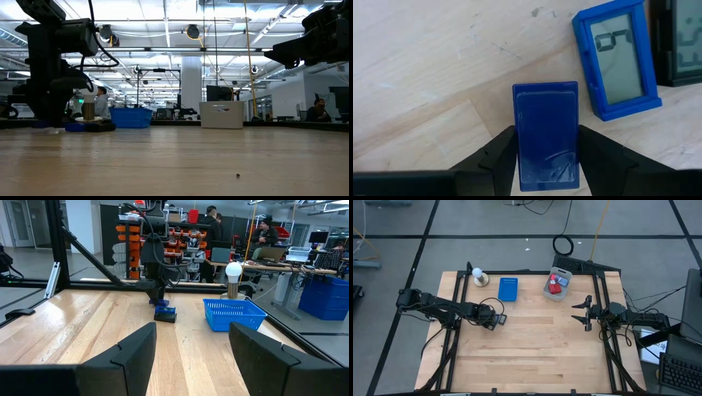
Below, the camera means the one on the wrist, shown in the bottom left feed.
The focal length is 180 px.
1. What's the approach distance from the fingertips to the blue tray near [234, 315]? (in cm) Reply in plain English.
Along where the gripper points, the separation between its tips and the blue tray near [234, 315] is 31.8cm.
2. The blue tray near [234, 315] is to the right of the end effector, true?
yes
